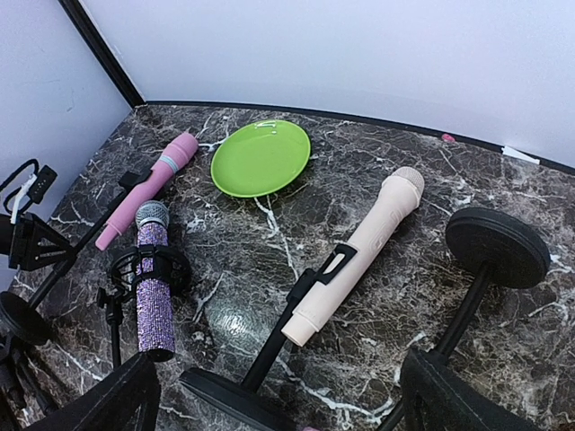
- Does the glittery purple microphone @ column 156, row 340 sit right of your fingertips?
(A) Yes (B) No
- (B)
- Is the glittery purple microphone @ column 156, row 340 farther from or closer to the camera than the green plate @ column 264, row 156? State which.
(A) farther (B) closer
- (B)
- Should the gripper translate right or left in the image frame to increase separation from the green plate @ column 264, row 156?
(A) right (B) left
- (A)
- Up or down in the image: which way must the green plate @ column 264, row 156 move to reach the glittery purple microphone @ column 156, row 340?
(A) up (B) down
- (B)
